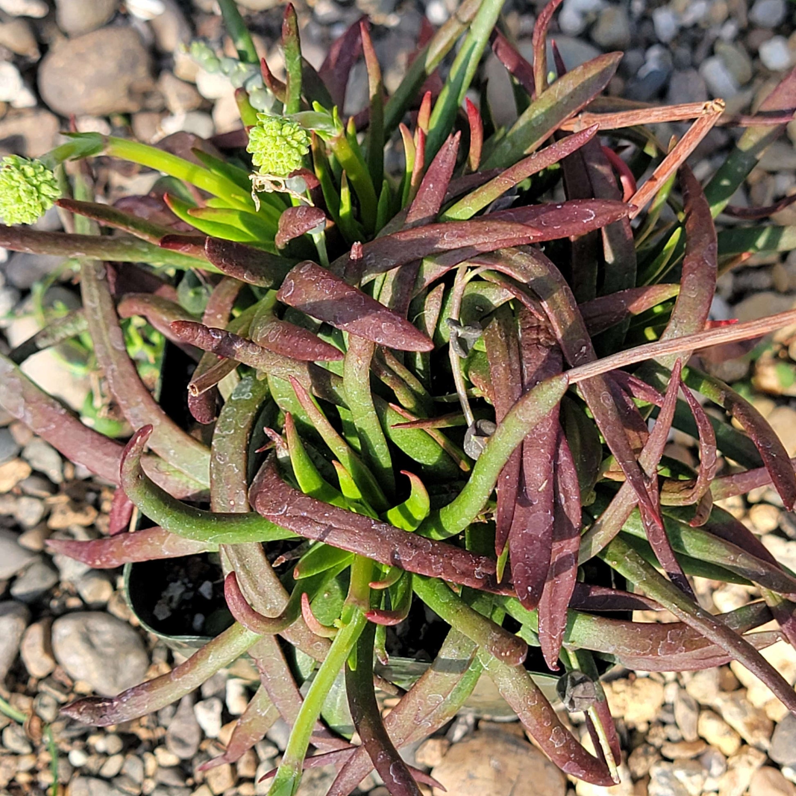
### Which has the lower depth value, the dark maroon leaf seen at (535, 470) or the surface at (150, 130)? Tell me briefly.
It looks like the dark maroon leaf seen at (535, 470) is nearer.

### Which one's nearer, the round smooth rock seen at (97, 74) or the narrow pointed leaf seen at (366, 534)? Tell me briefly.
The narrow pointed leaf sits closer.

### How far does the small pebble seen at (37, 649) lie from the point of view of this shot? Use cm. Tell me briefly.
The depth is 43.2 cm.

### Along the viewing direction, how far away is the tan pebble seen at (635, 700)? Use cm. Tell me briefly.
I'd say 43.2 cm.

